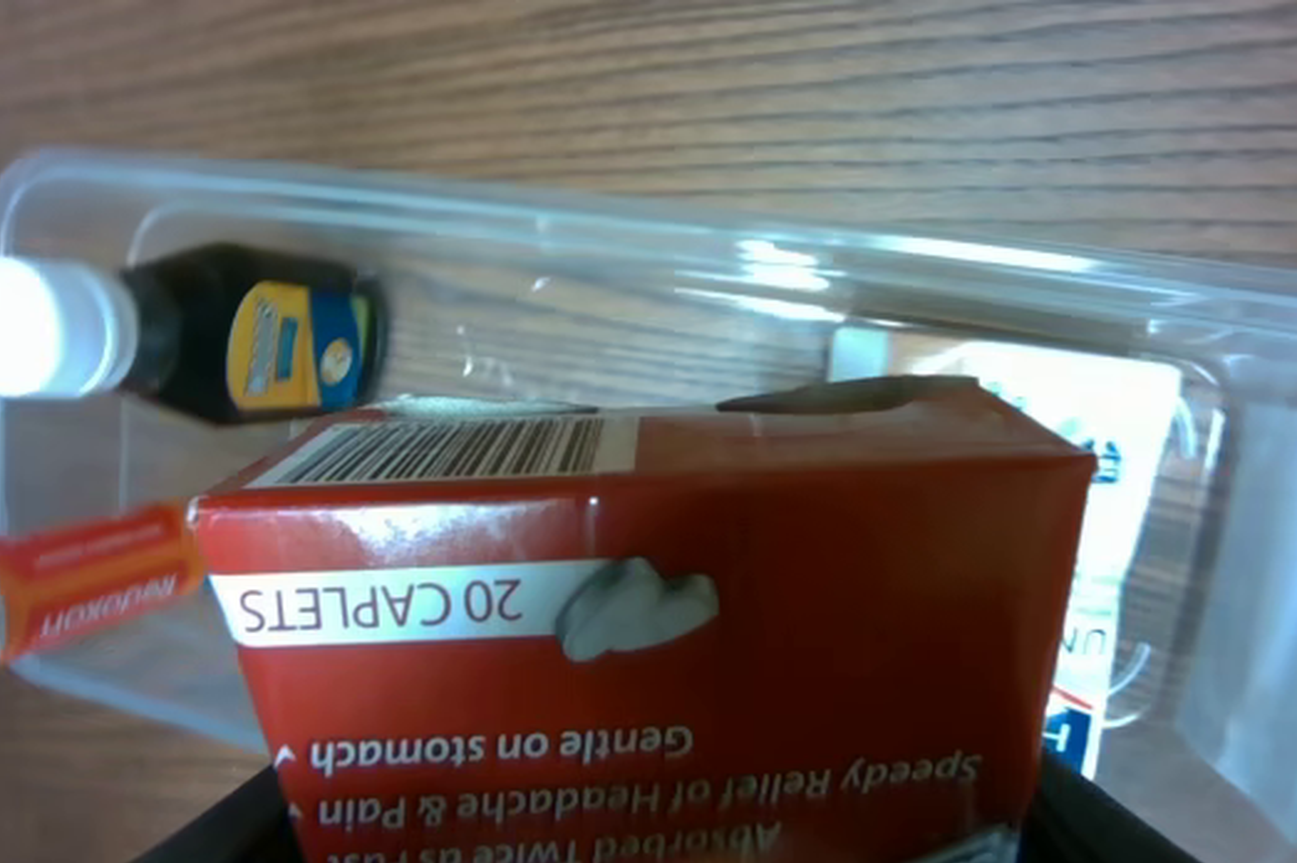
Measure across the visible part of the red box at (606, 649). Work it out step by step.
Actual size ≈ 6.1 cm
Endpoints: (245, 671), (1060, 622)
Size in the image = √((1060 − 245)² + (671 − 622)²) = 816 px
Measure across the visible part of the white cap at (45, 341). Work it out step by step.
Actual size ≈ 3.0 cm
Endpoints: (45, 259), (45, 395)
Size in the image = 395 − 259 = 136 px
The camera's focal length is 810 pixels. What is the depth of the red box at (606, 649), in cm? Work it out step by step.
Distance from the camera = focal length × actual size / size in the image = 810 × 6.1 / 816 = 6.1 cm
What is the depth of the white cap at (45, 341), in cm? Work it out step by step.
Distance from the camera = focal length × actual size / size in the image = 810 × 3.0 / 136 = 17.9 cm
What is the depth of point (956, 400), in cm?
7.2
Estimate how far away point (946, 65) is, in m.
0.229
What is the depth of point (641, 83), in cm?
25.0
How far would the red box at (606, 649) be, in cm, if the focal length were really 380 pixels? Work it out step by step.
Distance from the camera = focal length × actual size / size in the image = 380 × 6.1 / 816 = 2.8 cm
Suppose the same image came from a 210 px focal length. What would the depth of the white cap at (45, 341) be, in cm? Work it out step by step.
Distance from the camera = focal length × actual size / size in the image = 210 × 3.0 / 136 = 4.6 cm
